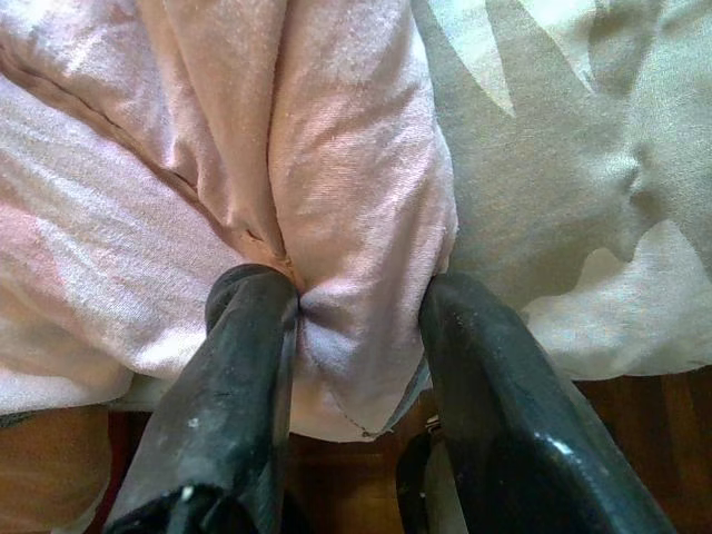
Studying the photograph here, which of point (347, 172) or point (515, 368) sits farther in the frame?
point (347, 172)

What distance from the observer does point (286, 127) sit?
0.275 feet

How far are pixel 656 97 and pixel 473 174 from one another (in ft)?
0.151

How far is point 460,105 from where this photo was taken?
100 mm

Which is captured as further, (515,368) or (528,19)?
(528,19)

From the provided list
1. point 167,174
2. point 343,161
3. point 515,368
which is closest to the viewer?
point 515,368

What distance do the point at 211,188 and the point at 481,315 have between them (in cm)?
6.5

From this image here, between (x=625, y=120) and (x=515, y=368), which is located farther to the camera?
(x=625, y=120)

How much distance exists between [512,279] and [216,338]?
2.98 inches

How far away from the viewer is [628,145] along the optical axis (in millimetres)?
103

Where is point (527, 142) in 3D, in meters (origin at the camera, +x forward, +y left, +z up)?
(0.104, -0.041, 0.029)

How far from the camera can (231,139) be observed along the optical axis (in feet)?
0.286

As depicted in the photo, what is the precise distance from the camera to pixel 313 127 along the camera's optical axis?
8.2 cm

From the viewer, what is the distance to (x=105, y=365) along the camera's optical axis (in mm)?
118

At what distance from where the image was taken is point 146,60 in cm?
9.3

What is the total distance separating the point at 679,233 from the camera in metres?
0.106

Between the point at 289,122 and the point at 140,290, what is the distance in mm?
55

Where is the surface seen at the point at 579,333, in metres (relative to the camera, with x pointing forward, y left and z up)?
(0.120, -0.062, -0.019)

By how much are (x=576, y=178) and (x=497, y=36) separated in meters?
0.038

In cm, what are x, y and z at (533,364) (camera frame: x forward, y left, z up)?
(6.3, -2.6, -1.4)

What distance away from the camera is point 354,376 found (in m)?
0.104

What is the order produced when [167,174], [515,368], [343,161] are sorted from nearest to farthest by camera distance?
[515,368]
[343,161]
[167,174]

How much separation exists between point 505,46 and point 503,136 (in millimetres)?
21
